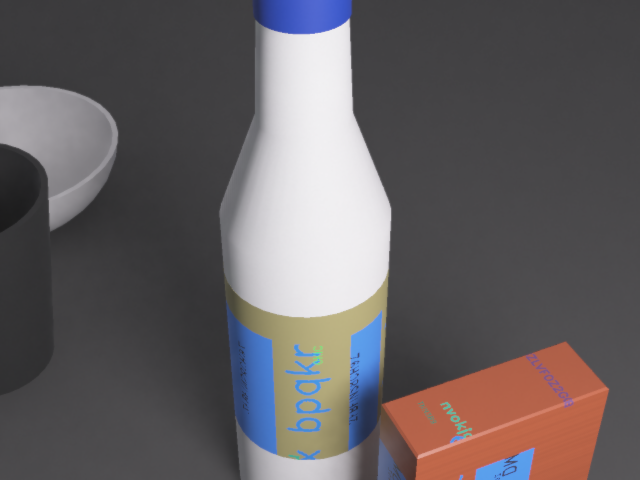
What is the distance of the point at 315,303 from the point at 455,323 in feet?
0.600

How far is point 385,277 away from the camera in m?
0.373

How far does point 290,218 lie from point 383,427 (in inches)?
3.22

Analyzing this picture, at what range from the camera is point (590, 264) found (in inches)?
21.95

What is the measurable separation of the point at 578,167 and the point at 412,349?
0.620 ft

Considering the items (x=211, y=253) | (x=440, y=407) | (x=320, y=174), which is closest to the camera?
(x=320, y=174)

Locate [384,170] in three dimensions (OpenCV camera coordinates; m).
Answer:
(0.038, -0.041, 0.626)

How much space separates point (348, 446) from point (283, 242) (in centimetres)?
10.5

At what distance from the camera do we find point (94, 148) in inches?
23.89

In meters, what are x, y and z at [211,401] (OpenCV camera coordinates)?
(-0.050, 0.074, 0.482)

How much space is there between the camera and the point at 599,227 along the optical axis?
0.582 metres

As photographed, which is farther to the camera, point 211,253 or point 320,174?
point 211,253

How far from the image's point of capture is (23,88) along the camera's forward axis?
61.9 cm

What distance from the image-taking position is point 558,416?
0.360 metres

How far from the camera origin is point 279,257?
0.344 metres

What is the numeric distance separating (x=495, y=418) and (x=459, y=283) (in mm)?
198

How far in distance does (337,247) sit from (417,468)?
0.077m

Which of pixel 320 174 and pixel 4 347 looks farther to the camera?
pixel 4 347

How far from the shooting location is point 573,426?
36.8cm

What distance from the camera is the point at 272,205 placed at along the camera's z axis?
0.339 metres

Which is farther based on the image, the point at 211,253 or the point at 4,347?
the point at 211,253

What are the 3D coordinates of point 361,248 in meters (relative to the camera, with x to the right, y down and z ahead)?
(0.014, 0.003, 0.348)

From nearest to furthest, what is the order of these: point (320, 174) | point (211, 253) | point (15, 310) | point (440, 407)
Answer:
point (320, 174) < point (440, 407) < point (15, 310) < point (211, 253)
